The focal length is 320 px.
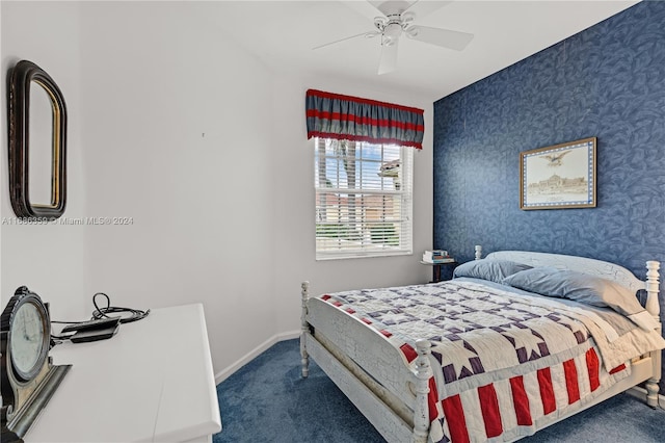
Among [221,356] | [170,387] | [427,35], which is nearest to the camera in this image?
[170,387]

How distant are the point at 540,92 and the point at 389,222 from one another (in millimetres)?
1994

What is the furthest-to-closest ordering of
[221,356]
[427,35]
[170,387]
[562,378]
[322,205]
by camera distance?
[322,205] → [221,356] → [427,35] → [562,378] → [170,387]

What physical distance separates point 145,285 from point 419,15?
2.64 m

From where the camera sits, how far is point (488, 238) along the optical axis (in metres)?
3.49

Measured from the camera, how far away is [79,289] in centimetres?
163

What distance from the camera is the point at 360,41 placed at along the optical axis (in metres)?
2.77

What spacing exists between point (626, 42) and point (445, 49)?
128cm

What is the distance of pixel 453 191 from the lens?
3.94m

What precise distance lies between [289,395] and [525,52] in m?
3.56

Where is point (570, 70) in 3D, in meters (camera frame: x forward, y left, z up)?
(2.71, -2.01, 1.28)

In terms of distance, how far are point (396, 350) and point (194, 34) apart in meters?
2.50

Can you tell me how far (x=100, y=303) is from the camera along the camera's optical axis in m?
1.80

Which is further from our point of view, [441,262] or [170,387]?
[441,262]

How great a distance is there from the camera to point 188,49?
2.30 metres

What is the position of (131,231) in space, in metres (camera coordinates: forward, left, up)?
(1.95, 1.22, -0.06)

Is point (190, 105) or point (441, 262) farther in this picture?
point (441, 262)

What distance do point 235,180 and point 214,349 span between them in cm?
137

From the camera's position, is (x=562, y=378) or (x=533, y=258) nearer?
(x=562, y=378)

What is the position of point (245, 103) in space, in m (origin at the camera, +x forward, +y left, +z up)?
(2.86, 0.77, 1.05)

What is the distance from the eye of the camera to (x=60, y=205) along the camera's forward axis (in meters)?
1.37

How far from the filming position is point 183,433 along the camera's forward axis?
694mm

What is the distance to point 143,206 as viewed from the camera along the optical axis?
79.4 inches
